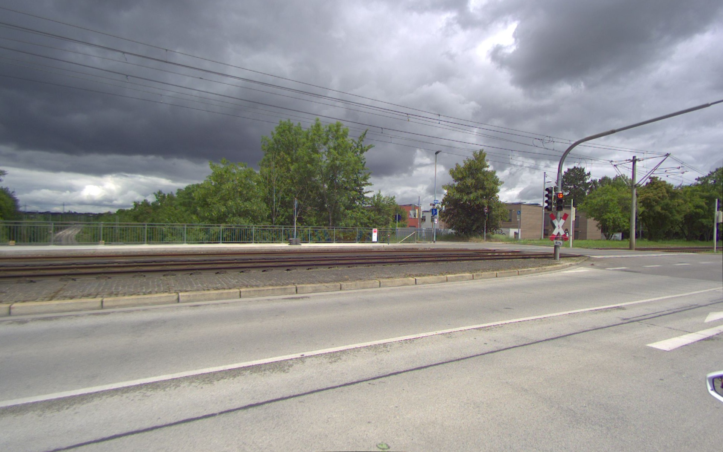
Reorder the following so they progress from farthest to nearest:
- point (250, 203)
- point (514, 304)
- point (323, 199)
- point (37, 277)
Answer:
1. point (323, 199)
2. point (250, 203)
3. point (37, 277)
4. point (514, 304)

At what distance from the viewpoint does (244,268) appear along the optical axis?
1089 cm

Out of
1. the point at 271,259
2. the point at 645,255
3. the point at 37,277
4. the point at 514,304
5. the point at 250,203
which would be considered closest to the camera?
the point at 514,304

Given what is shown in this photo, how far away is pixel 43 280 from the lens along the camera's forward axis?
311 inches

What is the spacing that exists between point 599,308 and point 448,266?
17.4 feet

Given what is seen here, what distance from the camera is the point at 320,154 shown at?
1215 inches

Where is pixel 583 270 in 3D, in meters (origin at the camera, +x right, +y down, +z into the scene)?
(7.98, 1.45, 13.51)

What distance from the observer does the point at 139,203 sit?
68.9m

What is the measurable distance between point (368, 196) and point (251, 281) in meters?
26.3

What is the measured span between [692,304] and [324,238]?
888 inches

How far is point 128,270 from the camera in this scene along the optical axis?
9451mm

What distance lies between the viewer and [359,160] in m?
35.1

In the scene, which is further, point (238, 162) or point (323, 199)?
point (323, 199)

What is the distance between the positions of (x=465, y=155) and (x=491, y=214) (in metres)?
6.90

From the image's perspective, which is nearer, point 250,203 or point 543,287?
point 543,287

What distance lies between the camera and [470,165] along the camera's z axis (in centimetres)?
3993

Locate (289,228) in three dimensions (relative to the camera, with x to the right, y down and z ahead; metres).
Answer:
(-6.24, -0.04, 30.83)

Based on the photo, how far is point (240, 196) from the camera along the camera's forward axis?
28.1m

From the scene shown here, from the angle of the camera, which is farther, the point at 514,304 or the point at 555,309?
the point at 514,304

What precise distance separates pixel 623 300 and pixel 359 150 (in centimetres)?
2810

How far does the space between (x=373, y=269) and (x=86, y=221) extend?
1759cm

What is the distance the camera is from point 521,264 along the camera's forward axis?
1364 centimetres

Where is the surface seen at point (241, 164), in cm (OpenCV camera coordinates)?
(-932, -473, 2821)
